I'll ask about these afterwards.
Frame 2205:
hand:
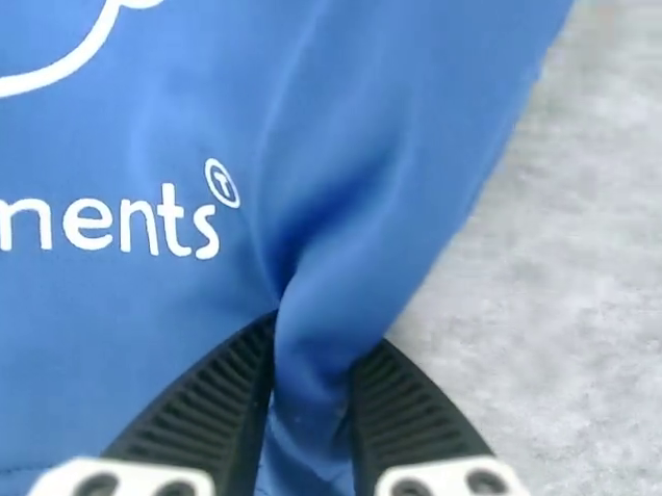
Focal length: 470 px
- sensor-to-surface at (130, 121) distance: 126 millimetres
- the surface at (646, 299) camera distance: 156 millimetres
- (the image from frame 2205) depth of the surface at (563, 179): 145 millimetres
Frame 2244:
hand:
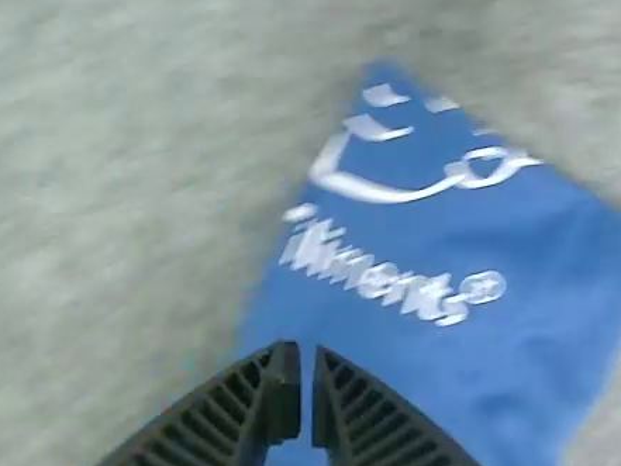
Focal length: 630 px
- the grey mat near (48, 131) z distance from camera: 254 millimetres
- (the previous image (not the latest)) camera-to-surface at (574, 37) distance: 135 millimetres
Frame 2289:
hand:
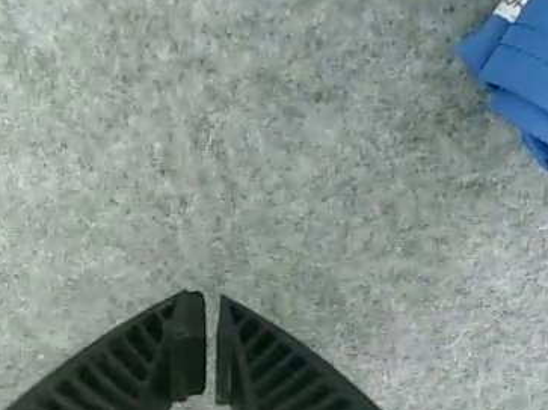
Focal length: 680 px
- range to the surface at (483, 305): 247 millimetres
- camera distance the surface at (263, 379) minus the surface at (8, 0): -93 millimetres
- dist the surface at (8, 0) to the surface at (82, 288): 99 millimetres
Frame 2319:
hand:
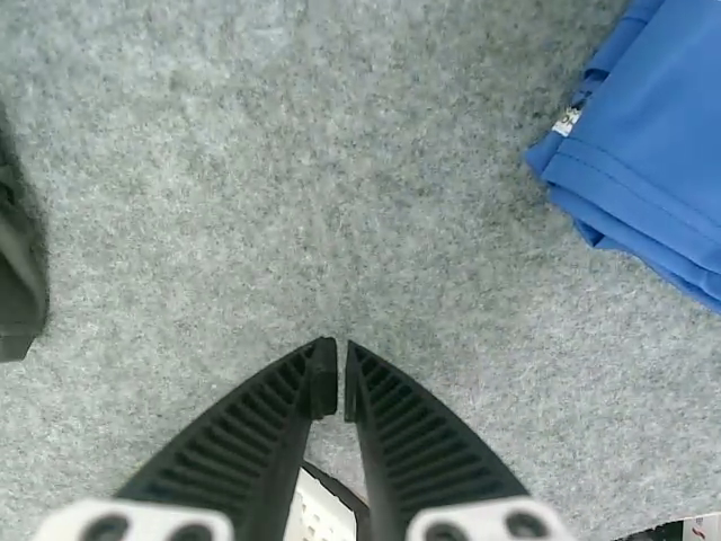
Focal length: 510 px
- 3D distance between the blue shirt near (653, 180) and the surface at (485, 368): 111 millimetres
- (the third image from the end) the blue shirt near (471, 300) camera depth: 258 millimetres
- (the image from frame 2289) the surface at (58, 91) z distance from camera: 214 millimetres
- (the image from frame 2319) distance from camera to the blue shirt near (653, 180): 187 millimetres
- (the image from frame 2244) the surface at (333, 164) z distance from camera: 251 millimetres
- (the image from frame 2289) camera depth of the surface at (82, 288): 240 millimetres
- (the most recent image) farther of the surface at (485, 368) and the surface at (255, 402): The surface at (485, 368)
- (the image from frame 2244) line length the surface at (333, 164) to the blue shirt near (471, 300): 80 millimetres
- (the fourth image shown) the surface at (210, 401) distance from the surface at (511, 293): 157 millimetres
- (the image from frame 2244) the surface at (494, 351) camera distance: 257 millimetres
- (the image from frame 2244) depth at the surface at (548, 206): 265 millimetres
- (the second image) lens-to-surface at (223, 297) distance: 264 millimetres
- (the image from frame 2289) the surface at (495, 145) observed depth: 225 millimetres
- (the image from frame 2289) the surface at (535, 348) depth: 254 millimetres
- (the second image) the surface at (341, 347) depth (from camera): 249 millimetres
